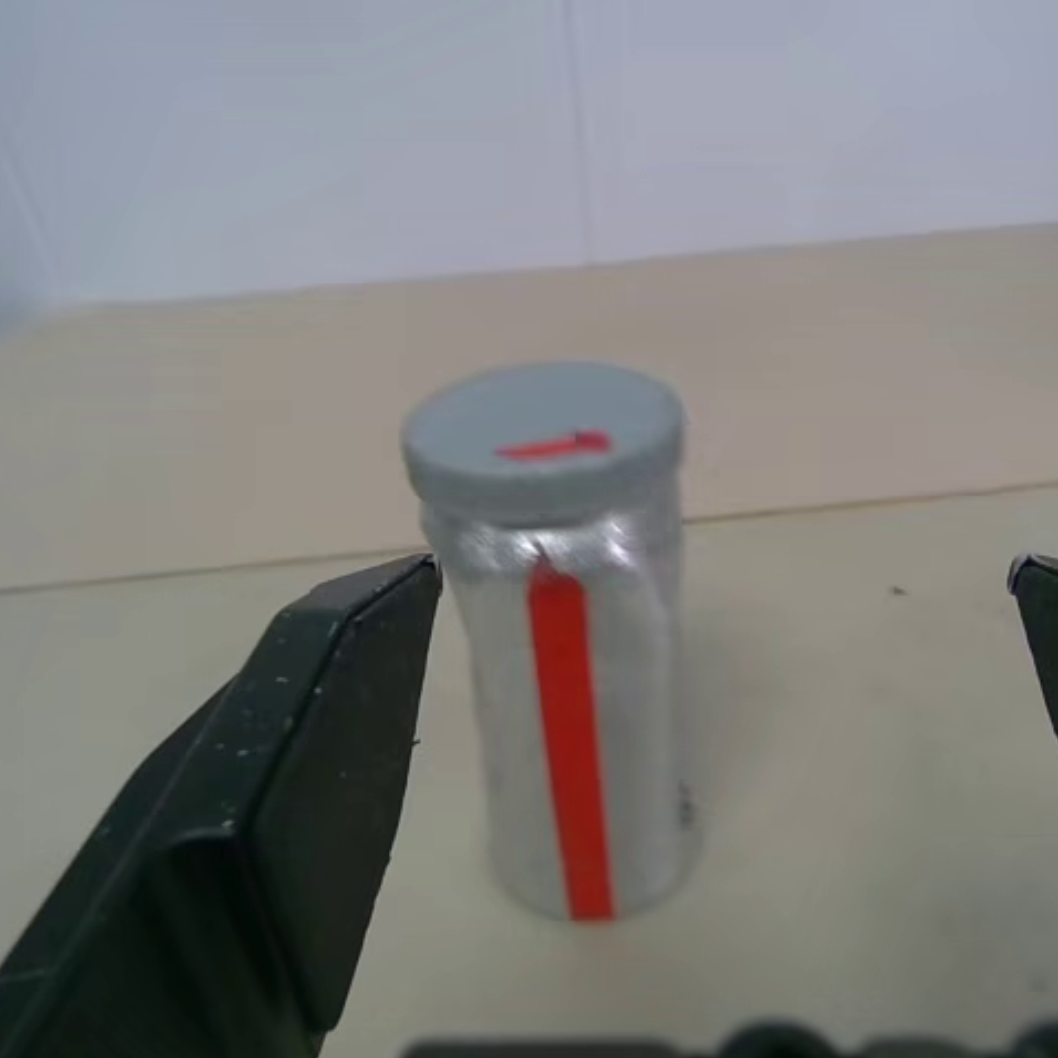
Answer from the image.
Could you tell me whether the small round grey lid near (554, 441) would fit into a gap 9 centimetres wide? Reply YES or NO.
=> YES
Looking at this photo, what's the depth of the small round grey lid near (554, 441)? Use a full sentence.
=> The z-distance from the camera to the small round grey lid near (554, 441) is 15.3 centimetres.
